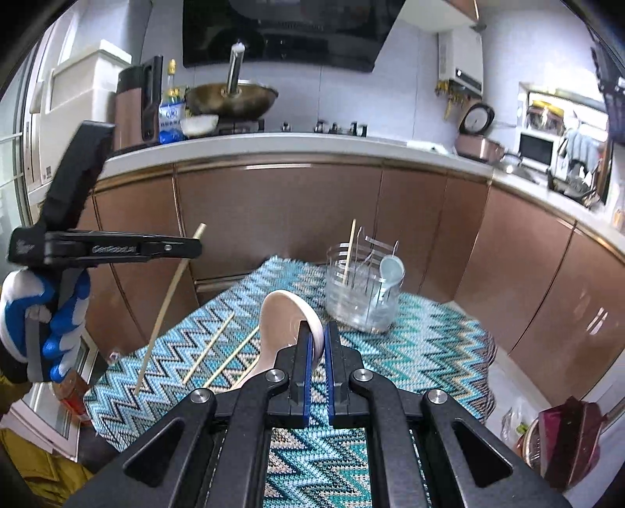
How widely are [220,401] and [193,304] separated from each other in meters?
0.700

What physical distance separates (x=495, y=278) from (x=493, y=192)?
0.383 metres

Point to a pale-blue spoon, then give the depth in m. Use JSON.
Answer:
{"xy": [389, 276], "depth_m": 0.410}

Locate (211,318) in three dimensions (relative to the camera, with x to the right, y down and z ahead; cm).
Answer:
(-22.0, 10.8, 45.7)

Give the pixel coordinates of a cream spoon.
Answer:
(287, 324)

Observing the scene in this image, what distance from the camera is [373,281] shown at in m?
0.421

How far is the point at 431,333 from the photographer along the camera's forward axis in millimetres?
441

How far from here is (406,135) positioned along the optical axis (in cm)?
118.3

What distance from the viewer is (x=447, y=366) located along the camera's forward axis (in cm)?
36.8

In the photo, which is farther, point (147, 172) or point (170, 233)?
point (170, 233)

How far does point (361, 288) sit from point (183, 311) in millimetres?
569

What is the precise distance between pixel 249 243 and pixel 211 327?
272 mm

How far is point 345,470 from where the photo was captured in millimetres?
221

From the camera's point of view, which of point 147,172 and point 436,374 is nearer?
point 436,374

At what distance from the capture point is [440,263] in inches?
37.51

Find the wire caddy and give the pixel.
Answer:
(363, 291)

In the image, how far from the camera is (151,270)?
566 mm

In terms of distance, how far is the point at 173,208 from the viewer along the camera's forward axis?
510mm

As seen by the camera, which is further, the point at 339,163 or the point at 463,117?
the point at 463,117

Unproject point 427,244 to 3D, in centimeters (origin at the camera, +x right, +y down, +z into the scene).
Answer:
(42.2, -8.4, 86.4)
